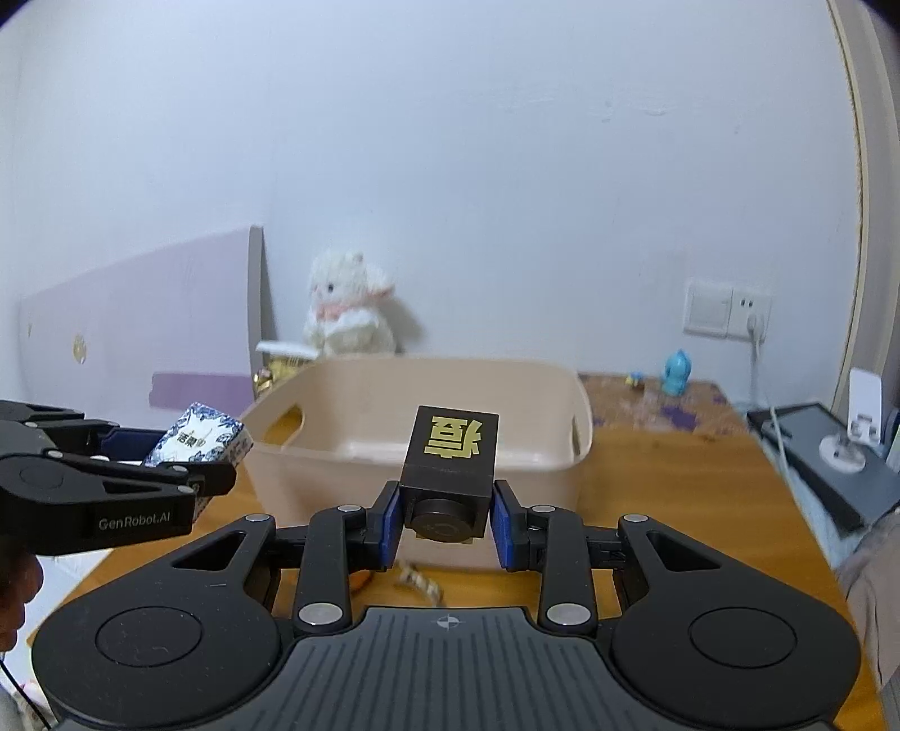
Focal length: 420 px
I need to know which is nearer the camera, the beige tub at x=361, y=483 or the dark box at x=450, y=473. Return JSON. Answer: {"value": "dark box"}
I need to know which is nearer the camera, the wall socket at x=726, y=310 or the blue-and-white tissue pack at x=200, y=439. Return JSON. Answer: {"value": "blue-and-white tissue pack"}
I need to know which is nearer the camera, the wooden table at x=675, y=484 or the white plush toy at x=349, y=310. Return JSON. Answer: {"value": "wooden table"}
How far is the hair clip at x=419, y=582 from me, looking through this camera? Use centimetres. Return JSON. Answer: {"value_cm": 31}
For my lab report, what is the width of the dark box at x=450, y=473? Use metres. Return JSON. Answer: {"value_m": 0.03}
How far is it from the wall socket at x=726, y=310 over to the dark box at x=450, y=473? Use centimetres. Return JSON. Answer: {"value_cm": 69}
